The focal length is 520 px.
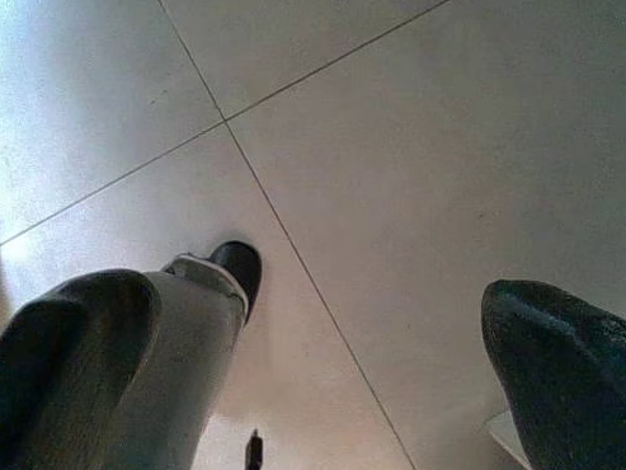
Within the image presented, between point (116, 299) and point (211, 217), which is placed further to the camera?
point (211, 217)

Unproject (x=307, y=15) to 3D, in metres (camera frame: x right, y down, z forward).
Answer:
(-0.007, -0.255, 0.609)

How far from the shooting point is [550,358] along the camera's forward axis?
0.256 ft

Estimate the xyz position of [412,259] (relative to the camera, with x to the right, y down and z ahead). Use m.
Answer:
(0.119, 0.030, 0.628)

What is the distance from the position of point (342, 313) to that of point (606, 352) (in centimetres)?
56.1

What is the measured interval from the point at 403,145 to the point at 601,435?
0.572 meters

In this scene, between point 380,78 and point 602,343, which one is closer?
point 602,343

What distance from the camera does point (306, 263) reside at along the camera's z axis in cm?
62.0

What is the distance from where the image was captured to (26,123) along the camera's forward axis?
23.44 inches

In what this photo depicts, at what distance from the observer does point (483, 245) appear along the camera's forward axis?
0.632 m

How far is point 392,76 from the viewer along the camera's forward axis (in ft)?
2.025

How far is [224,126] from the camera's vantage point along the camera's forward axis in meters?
0.607

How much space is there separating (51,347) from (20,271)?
61.9 centimetres

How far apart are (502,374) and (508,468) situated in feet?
2.149

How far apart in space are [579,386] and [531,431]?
0.017 meters

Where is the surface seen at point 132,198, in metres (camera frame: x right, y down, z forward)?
(-0.214, -0.043, 0.604)

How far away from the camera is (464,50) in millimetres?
622

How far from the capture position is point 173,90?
1.979 feet

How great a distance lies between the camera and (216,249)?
1.995 feet

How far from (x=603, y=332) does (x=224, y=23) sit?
0.609m

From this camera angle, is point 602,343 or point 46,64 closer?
point 602,343
